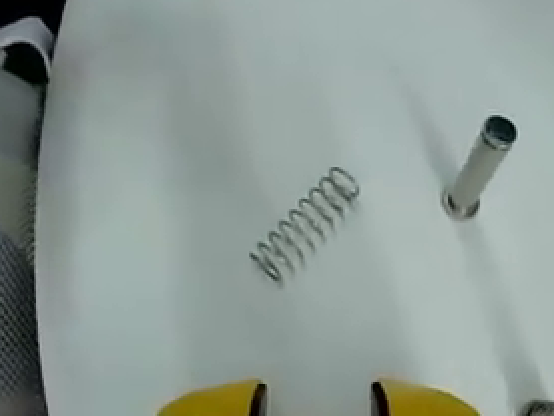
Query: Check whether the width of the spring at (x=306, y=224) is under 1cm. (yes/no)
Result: no
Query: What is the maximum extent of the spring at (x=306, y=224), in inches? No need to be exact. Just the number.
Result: 2
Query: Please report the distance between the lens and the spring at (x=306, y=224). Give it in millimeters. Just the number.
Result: 179
